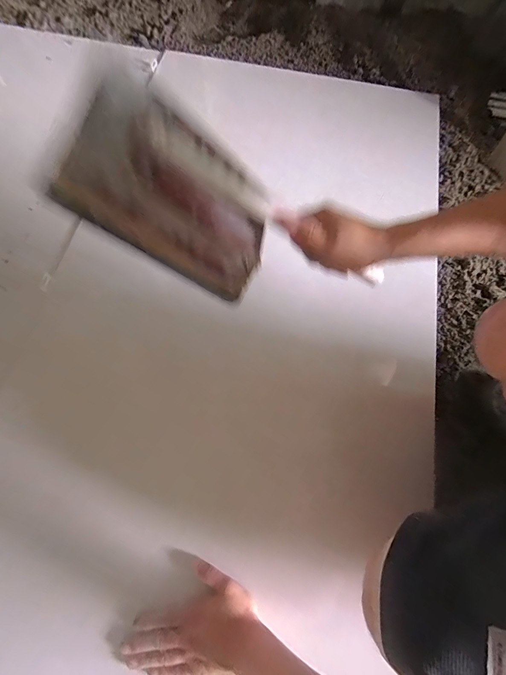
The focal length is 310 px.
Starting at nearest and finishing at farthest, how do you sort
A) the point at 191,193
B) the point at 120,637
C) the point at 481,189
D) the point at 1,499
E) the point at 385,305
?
1. the point at 191,193
2. the point at 120,637
3. the point at 1,499
4. the point at 385,305
5. the point at 481,189

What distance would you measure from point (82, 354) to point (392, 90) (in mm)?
996

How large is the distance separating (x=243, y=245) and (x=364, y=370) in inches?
16.50

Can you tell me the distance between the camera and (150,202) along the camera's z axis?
0.284 meters

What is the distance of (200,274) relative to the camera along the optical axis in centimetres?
33.4

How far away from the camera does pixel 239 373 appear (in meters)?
0.652

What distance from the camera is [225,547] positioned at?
1.552 feet

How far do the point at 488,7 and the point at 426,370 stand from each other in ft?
3.464

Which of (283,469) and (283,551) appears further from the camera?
(283,469)

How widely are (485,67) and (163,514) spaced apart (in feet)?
5.064

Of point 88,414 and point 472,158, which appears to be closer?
point 88,414

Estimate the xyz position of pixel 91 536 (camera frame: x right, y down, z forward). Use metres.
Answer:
(-0.247, 0.305, 0.479)

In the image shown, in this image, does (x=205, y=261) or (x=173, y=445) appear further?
(x=173, y=445)

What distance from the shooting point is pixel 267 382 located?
0.653 meters

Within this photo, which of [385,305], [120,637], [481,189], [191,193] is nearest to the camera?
[191,193]

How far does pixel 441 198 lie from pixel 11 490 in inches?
39.11

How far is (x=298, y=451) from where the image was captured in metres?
0.593

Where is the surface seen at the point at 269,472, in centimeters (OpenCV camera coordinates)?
(2.9, 24.2, 56.1)

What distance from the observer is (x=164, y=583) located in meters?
0.448

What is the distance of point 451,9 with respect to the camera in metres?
0.892

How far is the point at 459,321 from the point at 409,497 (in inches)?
13.60

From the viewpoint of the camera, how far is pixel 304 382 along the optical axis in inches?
25.68

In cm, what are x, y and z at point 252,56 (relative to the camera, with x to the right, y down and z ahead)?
(-0.2, -78.6, 87.9)
